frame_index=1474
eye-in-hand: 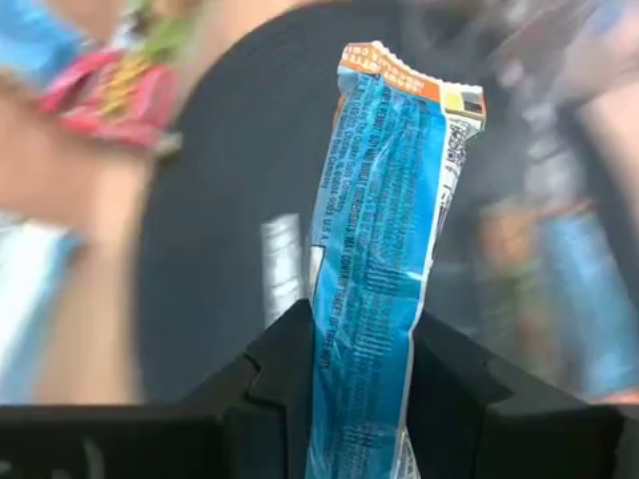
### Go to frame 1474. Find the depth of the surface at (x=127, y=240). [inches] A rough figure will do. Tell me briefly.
Roughly 7 inches.

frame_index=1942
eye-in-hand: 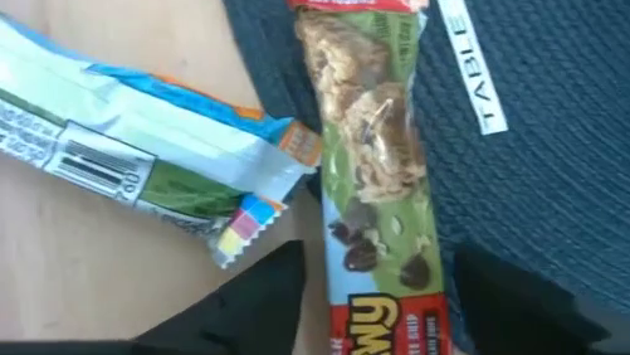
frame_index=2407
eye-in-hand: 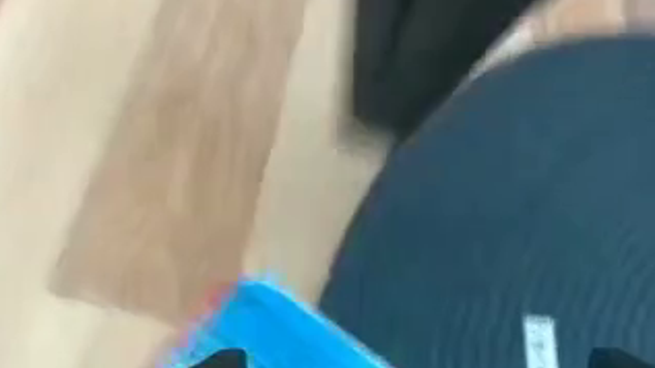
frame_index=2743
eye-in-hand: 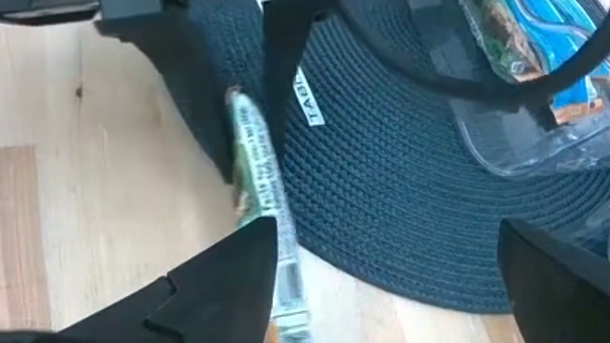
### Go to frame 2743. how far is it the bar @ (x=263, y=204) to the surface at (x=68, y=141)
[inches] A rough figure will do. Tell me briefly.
The distance is about 4 inches.

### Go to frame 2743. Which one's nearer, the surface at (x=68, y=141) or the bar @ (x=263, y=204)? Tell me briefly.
The bar @ (x=263, y=204).

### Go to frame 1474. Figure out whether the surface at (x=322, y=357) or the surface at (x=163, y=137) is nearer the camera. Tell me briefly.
It looks like the surface at (x=322, y=357) is nearer.

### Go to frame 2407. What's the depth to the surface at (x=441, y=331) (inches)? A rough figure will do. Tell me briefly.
I'd say 7 inches.

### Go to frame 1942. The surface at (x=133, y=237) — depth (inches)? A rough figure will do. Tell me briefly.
Roughly 4 inches from the viewpoint.

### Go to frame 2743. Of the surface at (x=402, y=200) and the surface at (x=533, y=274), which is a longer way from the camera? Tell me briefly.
The more distant is the surface at (x=402, y=200).

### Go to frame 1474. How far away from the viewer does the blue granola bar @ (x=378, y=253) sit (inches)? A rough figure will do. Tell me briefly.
Its depth is about 3 inches.

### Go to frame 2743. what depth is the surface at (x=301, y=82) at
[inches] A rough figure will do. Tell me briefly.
10 inches or so.

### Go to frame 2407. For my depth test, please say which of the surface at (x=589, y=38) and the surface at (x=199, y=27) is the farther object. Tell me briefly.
the surface at (x=589, y=38)

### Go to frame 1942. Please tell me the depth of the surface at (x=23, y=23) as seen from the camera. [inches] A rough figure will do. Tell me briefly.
The depth is 4 inches.

